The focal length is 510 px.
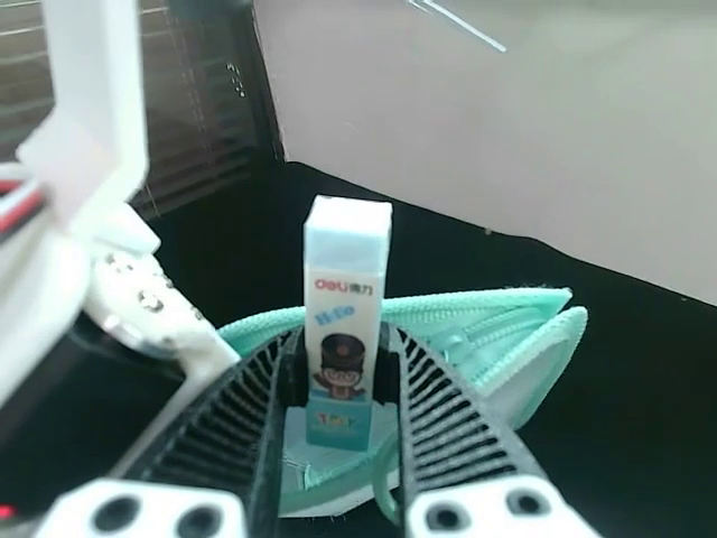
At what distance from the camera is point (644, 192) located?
0.462 m

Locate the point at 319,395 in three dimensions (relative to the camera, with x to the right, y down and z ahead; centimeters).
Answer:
(-0.9, 3.5, 13.3)

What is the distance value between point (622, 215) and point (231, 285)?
0.398 metres

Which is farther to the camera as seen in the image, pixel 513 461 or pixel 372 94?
pixel 372 94

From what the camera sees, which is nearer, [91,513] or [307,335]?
[91,513]

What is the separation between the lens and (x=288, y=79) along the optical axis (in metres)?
0.701

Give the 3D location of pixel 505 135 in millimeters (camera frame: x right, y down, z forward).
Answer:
(153, -130, 520)

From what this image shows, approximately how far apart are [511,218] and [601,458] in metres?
0.298

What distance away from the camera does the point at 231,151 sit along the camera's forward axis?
0.737m

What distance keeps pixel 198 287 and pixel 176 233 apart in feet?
0.409

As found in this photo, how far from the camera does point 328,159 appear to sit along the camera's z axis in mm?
733

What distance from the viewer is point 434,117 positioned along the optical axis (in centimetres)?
56.7

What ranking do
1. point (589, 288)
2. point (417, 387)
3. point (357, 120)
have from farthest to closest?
point (357, 120) > point (589, 288) > point (417, 387)

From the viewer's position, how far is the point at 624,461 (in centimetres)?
33.0

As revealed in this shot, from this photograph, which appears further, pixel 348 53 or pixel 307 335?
pixel 348 53

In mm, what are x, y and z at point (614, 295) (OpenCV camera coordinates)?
(232, 30, 458)

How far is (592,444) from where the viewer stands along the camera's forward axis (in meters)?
0.343

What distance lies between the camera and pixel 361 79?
605 millimetres

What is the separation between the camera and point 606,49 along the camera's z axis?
0.419m

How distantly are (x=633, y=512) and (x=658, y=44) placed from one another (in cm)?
33.5

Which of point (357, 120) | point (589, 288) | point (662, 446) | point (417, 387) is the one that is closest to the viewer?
point (417, 387)

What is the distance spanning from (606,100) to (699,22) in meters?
0.088

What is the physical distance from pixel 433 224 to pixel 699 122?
28.6 centimetres
